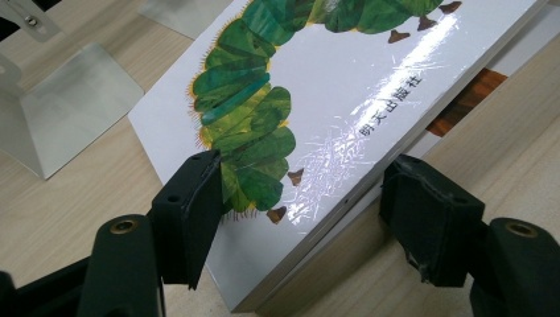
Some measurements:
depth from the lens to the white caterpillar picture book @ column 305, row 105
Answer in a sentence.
From the lens, the white caterpillar picture book @ column 305, row 105 is about 4.4 inches away.
